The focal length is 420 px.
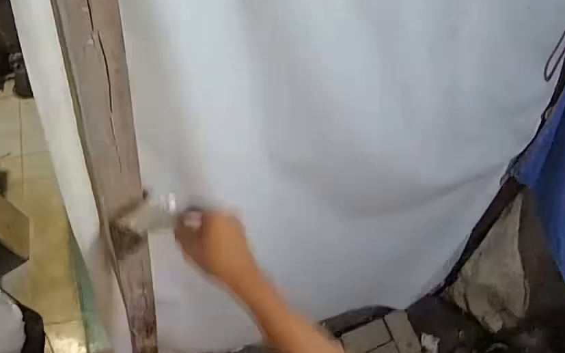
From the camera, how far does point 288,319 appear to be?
0.416 metres

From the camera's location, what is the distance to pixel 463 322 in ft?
5.812

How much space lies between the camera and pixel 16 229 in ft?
4.943

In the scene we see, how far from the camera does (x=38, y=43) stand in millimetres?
348

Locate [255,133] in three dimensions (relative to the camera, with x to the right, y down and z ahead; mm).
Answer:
(-42, -68, 672)

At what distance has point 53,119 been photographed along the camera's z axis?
408 millimetres

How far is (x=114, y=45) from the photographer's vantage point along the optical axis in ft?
1.294

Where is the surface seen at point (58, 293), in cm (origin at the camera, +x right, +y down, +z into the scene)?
(-85.4, 47.8, 143.5)

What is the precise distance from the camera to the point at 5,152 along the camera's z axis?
184.9 cm

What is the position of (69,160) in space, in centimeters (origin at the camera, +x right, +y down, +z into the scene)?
(-25.7, -2.0, 46.4)

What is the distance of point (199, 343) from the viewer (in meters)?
1.431

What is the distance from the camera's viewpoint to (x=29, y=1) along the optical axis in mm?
318
